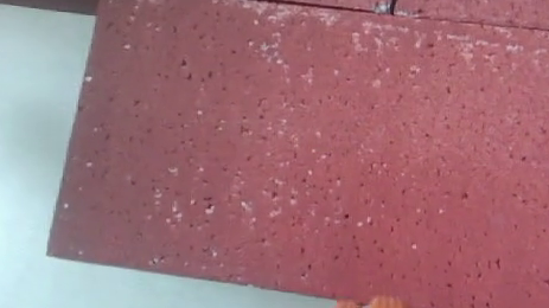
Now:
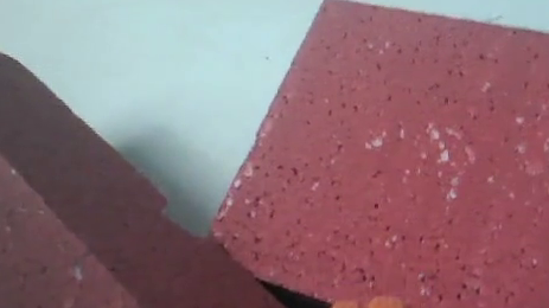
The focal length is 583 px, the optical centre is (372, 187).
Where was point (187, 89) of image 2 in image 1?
out of view
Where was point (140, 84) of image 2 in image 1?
out of view
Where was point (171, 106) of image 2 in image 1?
out of view
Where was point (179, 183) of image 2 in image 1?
out of view
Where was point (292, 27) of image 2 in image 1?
out of view
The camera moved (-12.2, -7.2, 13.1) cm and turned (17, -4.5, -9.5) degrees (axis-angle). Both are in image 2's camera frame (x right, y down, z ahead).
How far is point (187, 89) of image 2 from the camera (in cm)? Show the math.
Match in image 1: out of view, so can't triangulate
Estimated depth ≈ 28.7 cm
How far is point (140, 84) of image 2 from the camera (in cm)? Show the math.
Match in image 1: out of view, so can't triangulate
Estimated depth ≈ 29.3 cm
